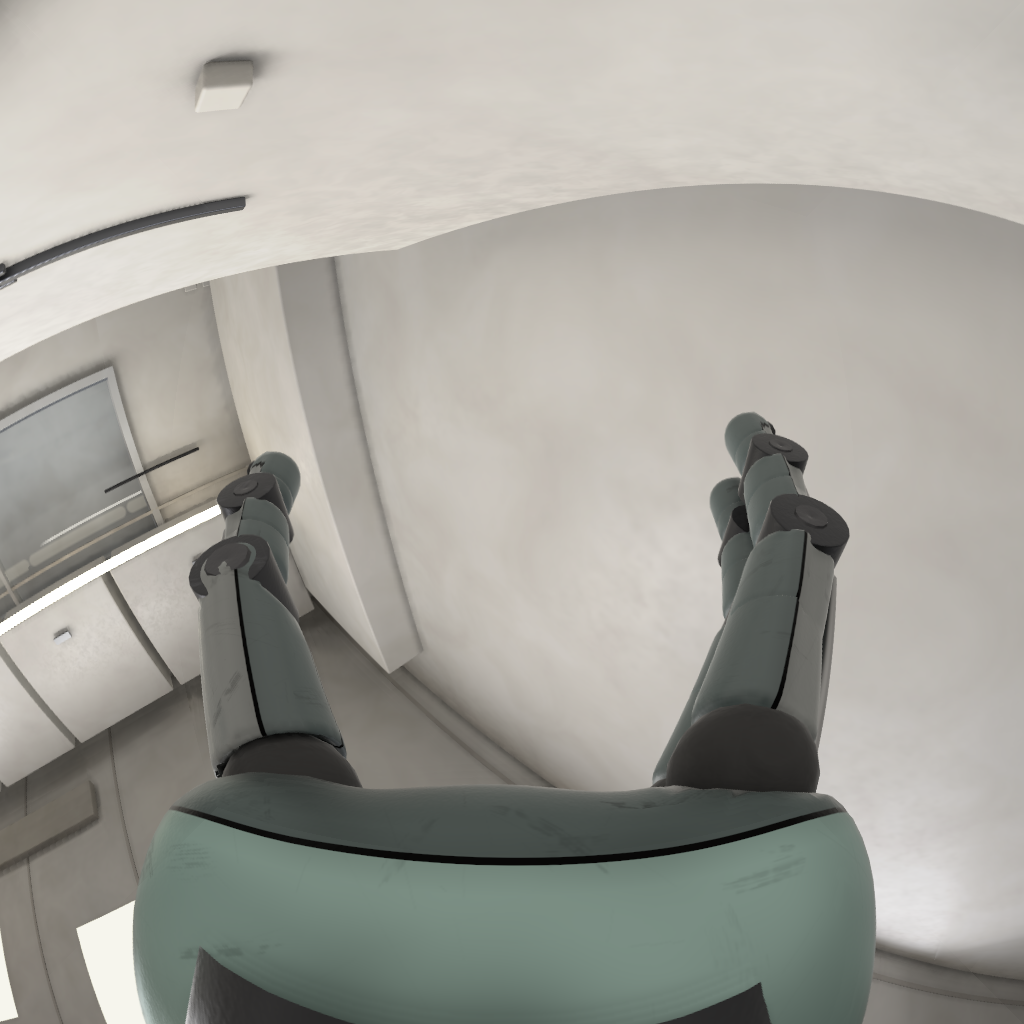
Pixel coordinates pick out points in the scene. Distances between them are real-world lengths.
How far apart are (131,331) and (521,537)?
2606 millimetres

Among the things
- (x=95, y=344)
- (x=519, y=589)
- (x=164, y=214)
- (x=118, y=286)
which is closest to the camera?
(x=164, y=214)

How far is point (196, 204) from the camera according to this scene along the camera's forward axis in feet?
0.720

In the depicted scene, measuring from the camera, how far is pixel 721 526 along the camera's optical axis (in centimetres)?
11.9

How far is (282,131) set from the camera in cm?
16.2

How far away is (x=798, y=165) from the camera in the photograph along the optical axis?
0.789 ft

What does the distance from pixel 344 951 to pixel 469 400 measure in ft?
3.591

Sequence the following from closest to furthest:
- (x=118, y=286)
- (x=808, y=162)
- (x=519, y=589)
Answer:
(x=808, y=162) → (x=118, y=286) → (x=519, y=589)

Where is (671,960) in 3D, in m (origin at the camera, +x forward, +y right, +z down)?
(0.016, 0.011, 0.030)

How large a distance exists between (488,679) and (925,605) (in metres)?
1.532

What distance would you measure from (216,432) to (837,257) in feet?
10.007

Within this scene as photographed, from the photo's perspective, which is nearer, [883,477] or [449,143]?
[449,143]

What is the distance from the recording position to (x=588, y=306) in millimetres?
723

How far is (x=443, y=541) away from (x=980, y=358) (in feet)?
4.774

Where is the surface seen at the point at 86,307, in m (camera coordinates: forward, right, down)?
(0.335, -0.566, -0.272)

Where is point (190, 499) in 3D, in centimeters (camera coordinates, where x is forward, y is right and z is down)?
(231.4, -209.6, -8.1)

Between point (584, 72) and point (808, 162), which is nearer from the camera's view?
point (584, 72)

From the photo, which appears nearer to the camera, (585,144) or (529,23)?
(529,23)

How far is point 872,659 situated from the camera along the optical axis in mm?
566

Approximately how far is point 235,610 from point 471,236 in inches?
38.77

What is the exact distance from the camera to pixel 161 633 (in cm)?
192.9

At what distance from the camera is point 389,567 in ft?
5.936

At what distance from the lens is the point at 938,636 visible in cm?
45.7
